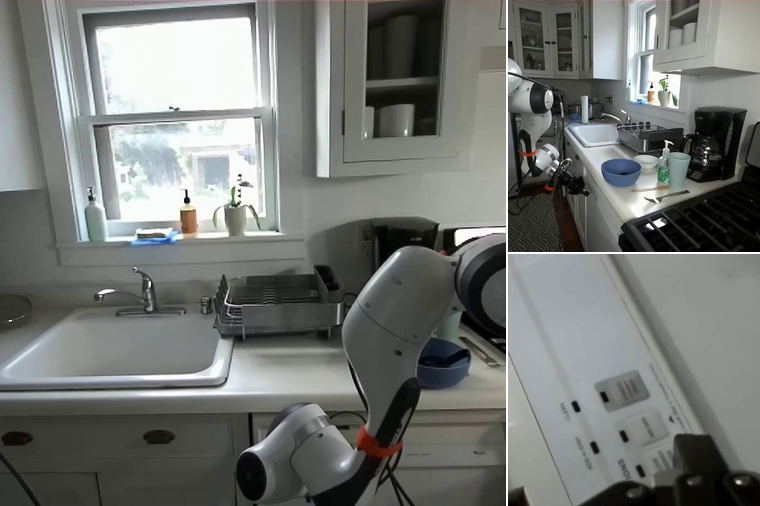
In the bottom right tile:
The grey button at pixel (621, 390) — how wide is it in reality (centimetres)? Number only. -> 1.7
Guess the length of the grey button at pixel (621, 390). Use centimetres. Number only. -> 2.4
